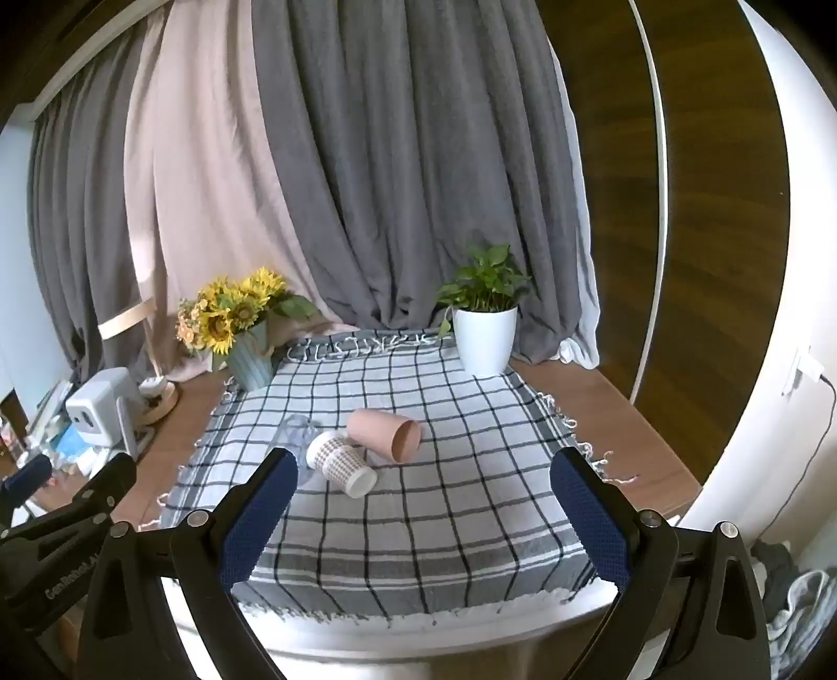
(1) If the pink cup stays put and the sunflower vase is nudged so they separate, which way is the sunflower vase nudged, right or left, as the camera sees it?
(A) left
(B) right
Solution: (A)
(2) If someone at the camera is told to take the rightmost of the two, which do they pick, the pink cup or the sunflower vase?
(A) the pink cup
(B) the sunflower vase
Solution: (A)
